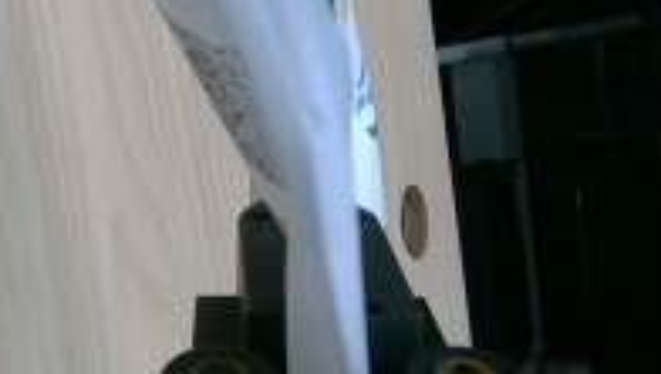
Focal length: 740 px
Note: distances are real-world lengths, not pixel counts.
### how far is it pixel (x=210, y=126) to pixel (x=109, y=227)
Use a full sentence.
Pixel (x=109, y=227) lies at a distance from pixel (x=210, y=126) of about 2.9 inches.

### how far is it pixel (x=403, y=234) to pixel (x=8, y=345)
Use a full sentence.
Pixel (x=8, y=345) lies at a distance from pixel (x=403, y=234) of about 11.9 inches.

### how far is it pixel (x=450, y=96) to pixel (x=372, y=18)
Use a full sentence.
Pixel (x=372, y=18) lies at a distance from pixel (x=450, y=96) of about 52.9 inches.

### Pixel (x=403, y=234) is less than 40 inches from camera, true?
yes

### Compute the depth of pixel (x=8, y=345) in camera coordinates. Tell me briefly.
In camera coordinates, pixel (x=8, y=345) has a depth of 8.0 inches.

### Please compare pixel (x=109, y=227) and pixel (x=372, y=18) and say which is nearer to the camera. Use a full sentence.
Measured from the camera, the closer of pixel (x=109, y=227) and pixel (x=372, y=18) is pixel (x=109, y=227).

